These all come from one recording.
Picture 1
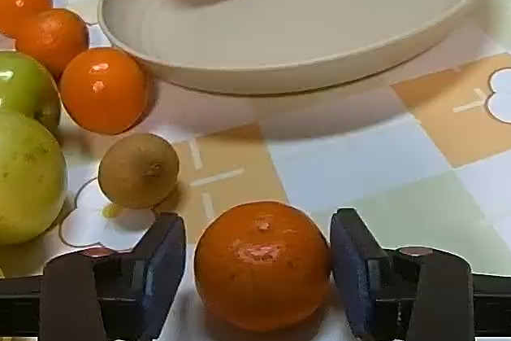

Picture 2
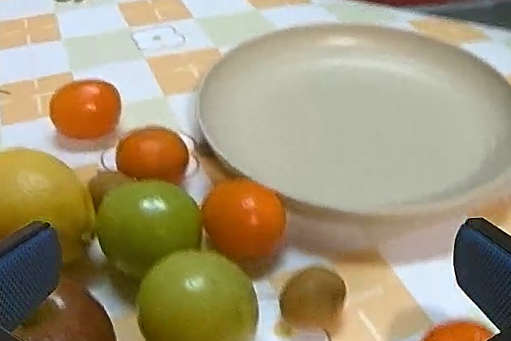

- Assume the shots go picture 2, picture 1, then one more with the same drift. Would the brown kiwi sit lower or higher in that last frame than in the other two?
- higher
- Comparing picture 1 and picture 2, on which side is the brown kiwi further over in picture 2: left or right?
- right
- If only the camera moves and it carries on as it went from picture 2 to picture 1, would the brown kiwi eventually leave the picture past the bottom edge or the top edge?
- the top edge
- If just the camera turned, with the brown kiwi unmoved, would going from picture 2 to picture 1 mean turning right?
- yes
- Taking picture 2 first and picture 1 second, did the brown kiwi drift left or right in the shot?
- left
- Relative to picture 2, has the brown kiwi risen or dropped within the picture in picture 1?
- risen
